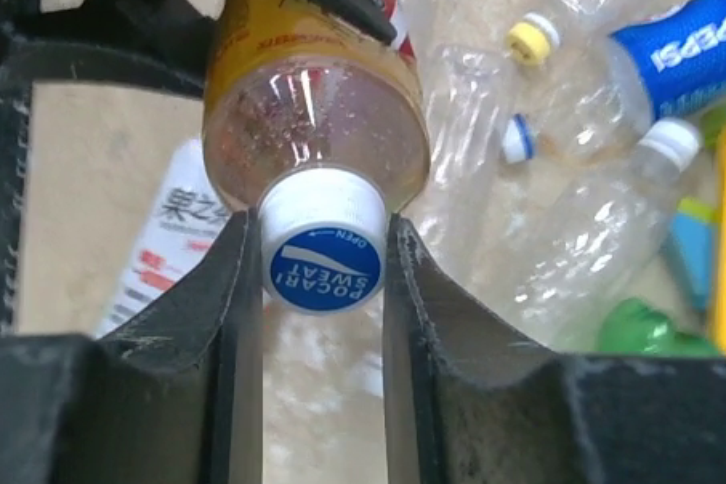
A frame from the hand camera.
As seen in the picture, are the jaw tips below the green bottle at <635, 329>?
nope

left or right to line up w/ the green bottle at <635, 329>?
right

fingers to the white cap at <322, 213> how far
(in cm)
approximately 1.8cm

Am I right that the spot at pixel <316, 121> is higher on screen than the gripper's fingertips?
yep

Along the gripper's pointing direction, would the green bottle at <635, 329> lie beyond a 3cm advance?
yep

